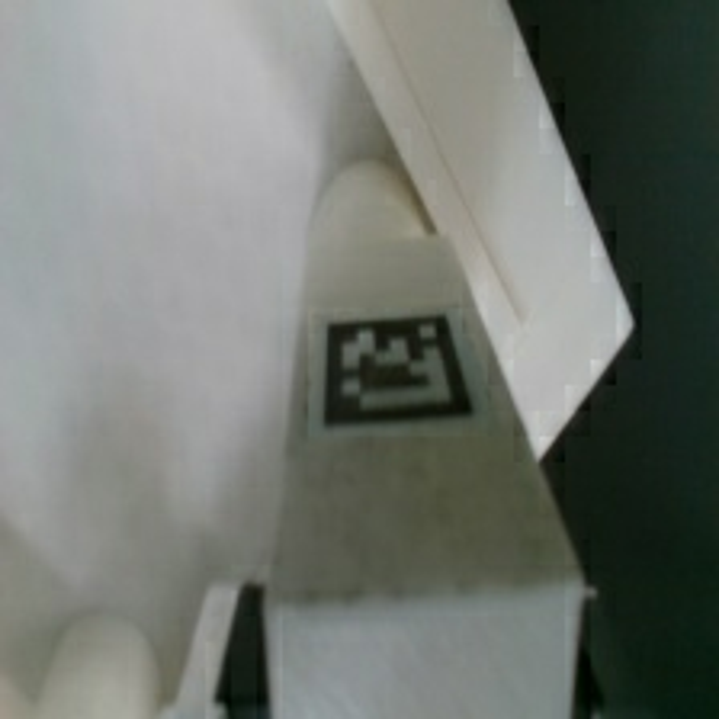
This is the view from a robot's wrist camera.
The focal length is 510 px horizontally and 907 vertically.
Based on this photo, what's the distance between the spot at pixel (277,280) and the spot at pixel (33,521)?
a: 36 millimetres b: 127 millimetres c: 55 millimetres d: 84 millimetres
d: 84 millimetres
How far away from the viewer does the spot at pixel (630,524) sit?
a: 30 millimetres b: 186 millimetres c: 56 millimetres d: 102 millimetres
b: 186 millimetres
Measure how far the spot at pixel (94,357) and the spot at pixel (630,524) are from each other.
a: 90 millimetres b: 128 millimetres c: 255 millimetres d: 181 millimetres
d: 181 millimetres
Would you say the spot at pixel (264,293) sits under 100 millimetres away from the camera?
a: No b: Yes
a: No
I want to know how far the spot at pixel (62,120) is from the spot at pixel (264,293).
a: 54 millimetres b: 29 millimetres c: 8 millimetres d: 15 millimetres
a: 54 millimetres
